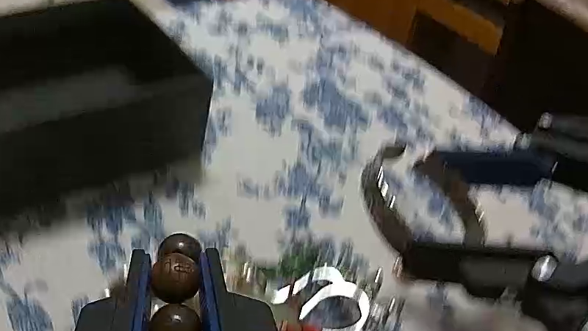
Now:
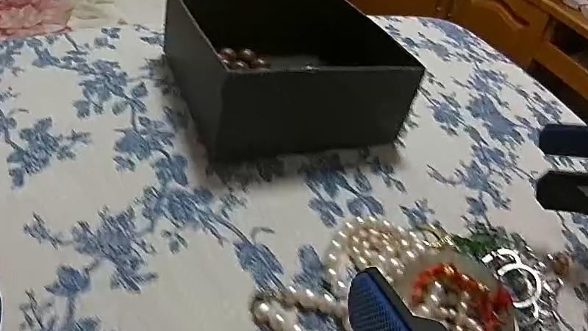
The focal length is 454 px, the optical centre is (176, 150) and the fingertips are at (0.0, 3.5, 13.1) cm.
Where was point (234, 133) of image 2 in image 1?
[1, 187]
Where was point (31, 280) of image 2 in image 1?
out of view
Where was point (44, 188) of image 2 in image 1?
out of view
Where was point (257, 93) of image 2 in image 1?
[9, 148]
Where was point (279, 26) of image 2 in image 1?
[77, 46]
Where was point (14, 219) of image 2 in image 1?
out of view
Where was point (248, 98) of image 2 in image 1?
[0, 155]
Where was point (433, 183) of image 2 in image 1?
[243, 198]
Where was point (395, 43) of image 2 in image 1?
[185, 53]
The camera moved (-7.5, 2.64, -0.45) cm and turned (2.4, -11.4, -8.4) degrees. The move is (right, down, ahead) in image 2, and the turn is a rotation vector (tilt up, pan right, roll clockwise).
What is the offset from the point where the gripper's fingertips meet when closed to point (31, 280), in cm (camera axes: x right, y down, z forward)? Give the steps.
Same point in image 1: out of view, so can't triangulate
Depth ≈ 17.7 cm
Right of the camera ≈ -6.0 cm
Down from the camera ≈ 5.4 cm
From the fingertips = (right, down, depth) - fingertips = (-6.0, 5.4, 17.7) - (0.0, 3.5, 13.1) = (-6.0, 1.9, 4.6) cm
Between the fingers? no
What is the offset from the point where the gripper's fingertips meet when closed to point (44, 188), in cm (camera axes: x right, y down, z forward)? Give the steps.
Same point in image 1: out of view, so can't triangulate
Depth ≈ 21.9 cm
Right of the camera ≈ -6.6 cm
Down from the camera ≈ 1.9 cm
From the fingertips = (right, down, depth) - fingertips = (-6.6, 1.9, 21.9) - (0.0, 3.5, 13.1) = (-6.6, -1.6, 8.8) cm
Between the fingers? no
